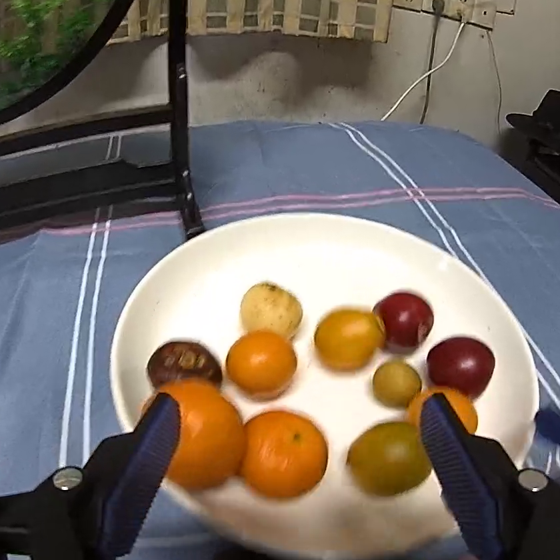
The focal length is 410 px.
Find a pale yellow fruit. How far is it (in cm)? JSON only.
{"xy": [267, 308], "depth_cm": 23.6}
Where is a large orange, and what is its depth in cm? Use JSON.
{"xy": [211, 449], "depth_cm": 14.7}
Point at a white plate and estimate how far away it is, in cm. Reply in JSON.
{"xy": [330, 260], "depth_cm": 31.0}
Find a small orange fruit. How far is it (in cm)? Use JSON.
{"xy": [285, 461], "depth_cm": 16.5}
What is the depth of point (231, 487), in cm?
17.8
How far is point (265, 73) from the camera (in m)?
0.888
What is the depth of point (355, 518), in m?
0.176
